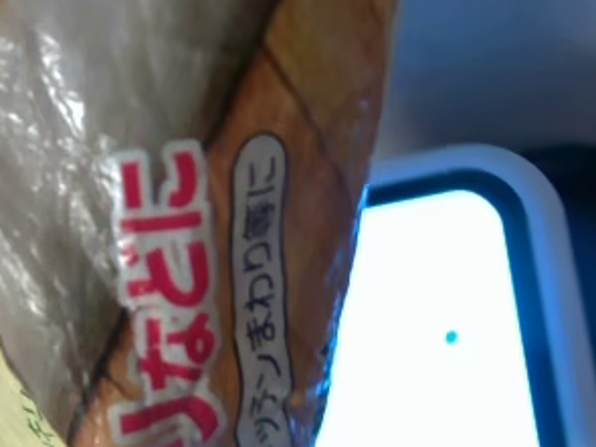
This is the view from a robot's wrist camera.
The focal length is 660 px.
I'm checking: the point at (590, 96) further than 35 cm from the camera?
no
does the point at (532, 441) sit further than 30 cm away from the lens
no
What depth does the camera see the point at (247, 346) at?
approx. 6.3 cm
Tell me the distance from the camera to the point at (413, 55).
approx. 22.4 cm
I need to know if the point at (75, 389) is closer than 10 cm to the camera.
yes
